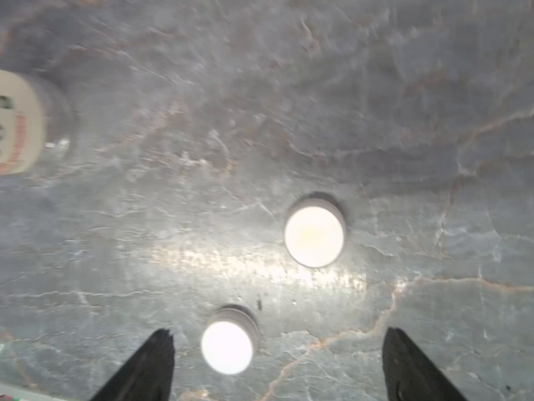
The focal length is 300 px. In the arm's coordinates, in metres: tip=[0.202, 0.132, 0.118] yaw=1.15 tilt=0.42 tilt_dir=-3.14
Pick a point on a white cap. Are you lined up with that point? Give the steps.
White cap: at (316, 221)
Where the gripper would land: (304, 251)
Offset right in the image ≈ 0.007 m
Offset up in the image ≈ 0.018 m
Image right, in the arm's axes = (cos(yaw), sin(yaw)) = (cos(1.15), sin(1.15)) = (0.408, 0.913)
Image up, in the arm's axes = (-sin(yaw), cos(yaw)) = (-0.913, 0.408)
Move = offset right × image right + offset up × image up = 0.007 × (0.408, 0.913) + 0.018 × (-0.913, 0.408) = (-0.014, 0.014) m
Goal = tip + move = (0.202, 0.132) + (-0.014, 0.014) = (0.188, 0.146) m
Distance to move = √((-0.014)² + 0.014²) = 0.01980 m
Lined up (within 0.02 m)? 0.01980 < 0.02, so yes
